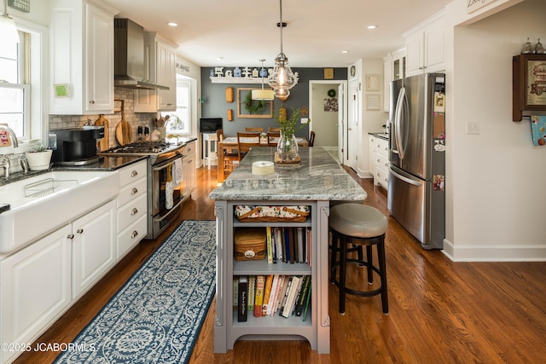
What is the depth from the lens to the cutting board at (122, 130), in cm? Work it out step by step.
Edges: (123, 118), (123, 145)
Physical size across the line of sight ~ 34.4 cm
Size in the image = 145 - 118 = 27 px
Focal length ~ 360 px
Distance = focal length * physical size / size in the image = 360 * 34.4 / 27 = 458.7 cm
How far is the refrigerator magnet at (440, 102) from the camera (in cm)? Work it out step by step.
Edges: (439, 91), (439, 112)
Physical size across the line of sight ~ 19.5 cm
Size in the image = 112 - 91 = 21 px
Distance = focal length * physical size / size in the image = 360 * 19.5 / 21 = 334.3 cm
